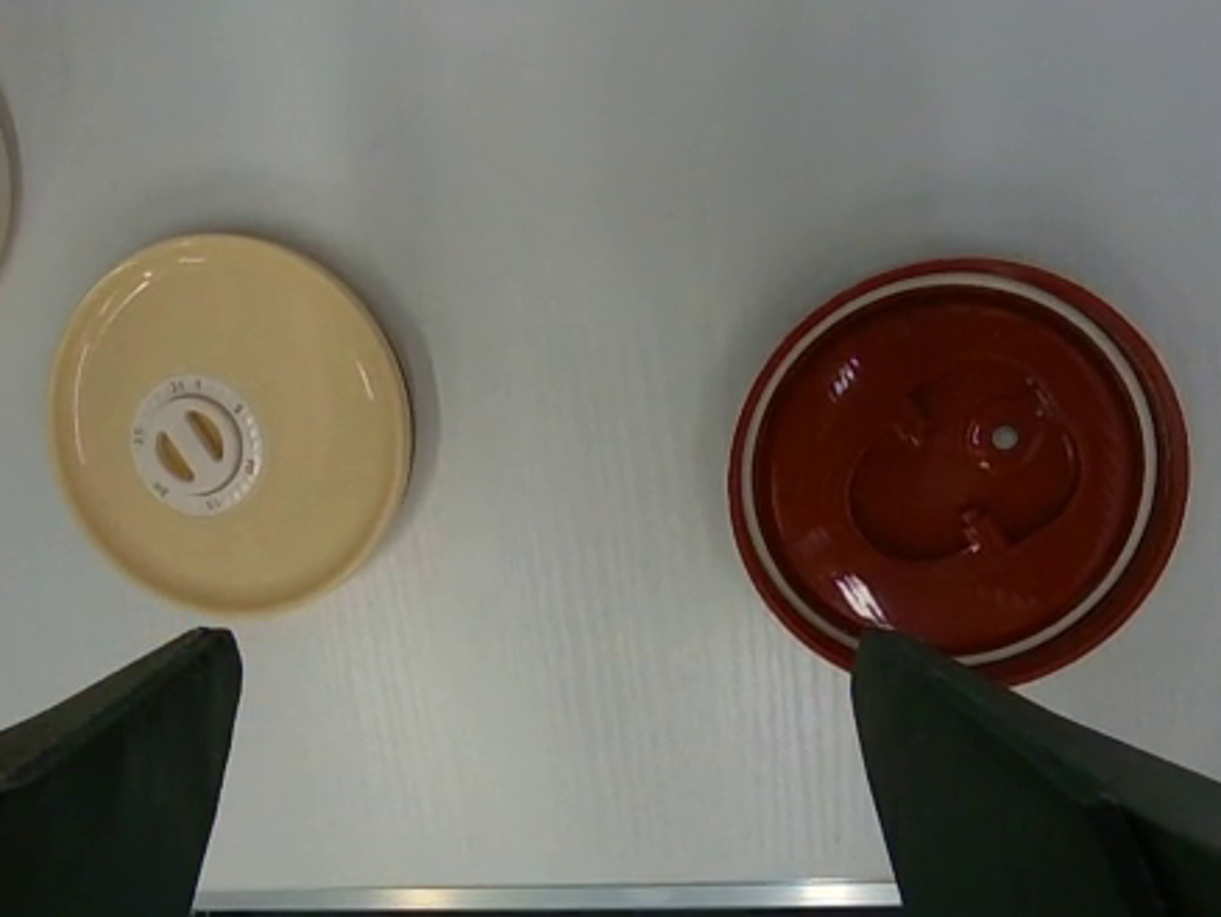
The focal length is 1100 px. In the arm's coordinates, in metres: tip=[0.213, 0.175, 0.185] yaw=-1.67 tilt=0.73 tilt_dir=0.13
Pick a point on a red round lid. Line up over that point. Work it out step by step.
Red round lid: pixel (963, 450)
Spot straight below the gripper: (671, 484)
Gap right in the image ≈ 0.079 m
Gap up in the image ≈ 0.011 m
Image right, in the arm's axes = (cos(yaw), sin(yaw)) = (cos(-1.67), sin(-1.67)) = (-0.099, -0.995)
Image up, in the arm's axes = (-sin(yaw), cos(yaw)) = (0.995, -0.099)
Move = gap right × image right + gap up × image up = 0.079 × (-0.099, -0.995) + 0.011 × (0.995, -0.099) = (0.003, -0.080) m
New position = tip + move = (0.213, 0.175) + (0.003, -0.080) = (0.216, 0.095) m
Length of the move = √(0.003² + (-0.080)²) = 0.080 m
Lined up before moving (within 0.02 m)? 0.080 ≥ 0.02, so no
